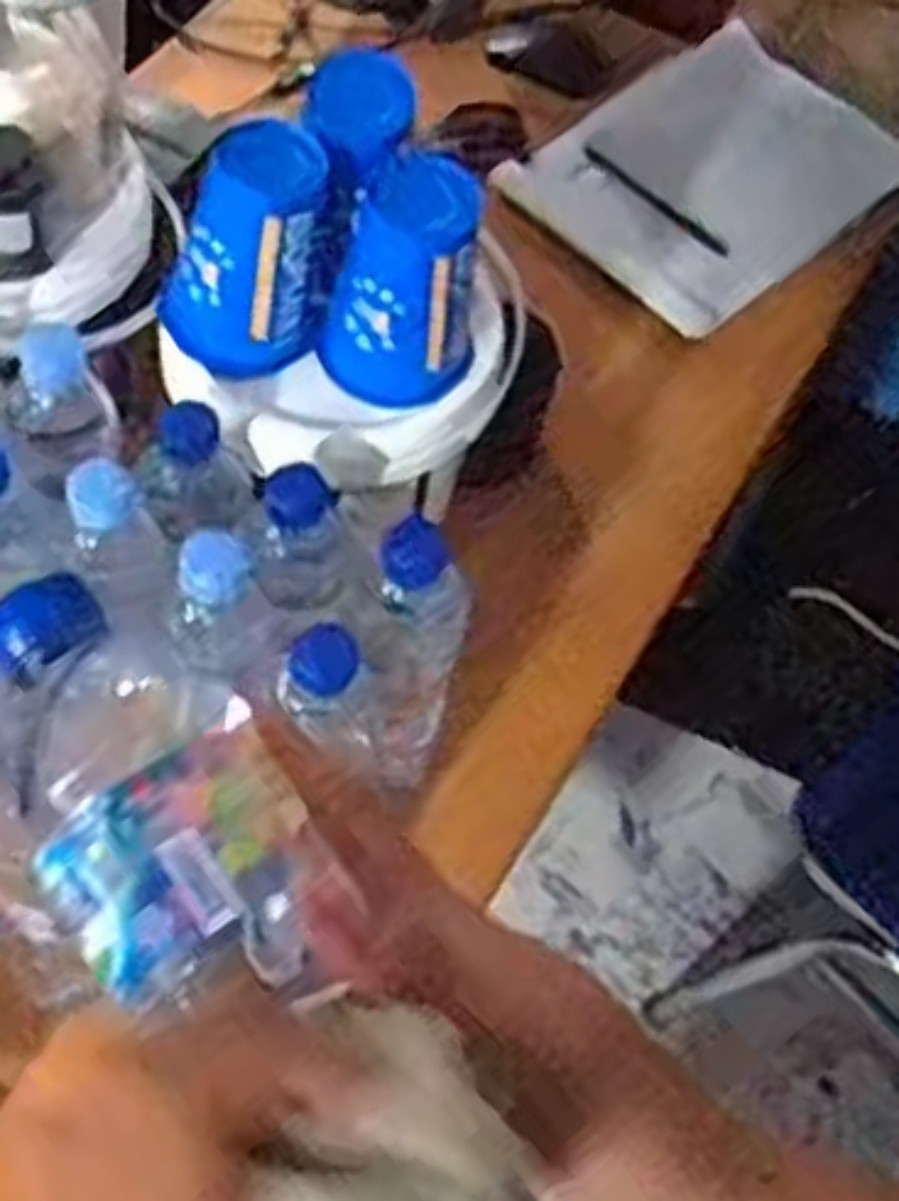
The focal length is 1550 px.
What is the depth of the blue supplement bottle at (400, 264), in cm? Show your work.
Edge pixels: (451, 156), (375, 406)
Actual span ≈ 14.2 cm
Apparent span = √((451 - 375)² + (406 - 156)²) = 261 px
Distance from the camera = focal length × actual span / apparent span = 1550 × 14.2 / 261 = 84.3 cm
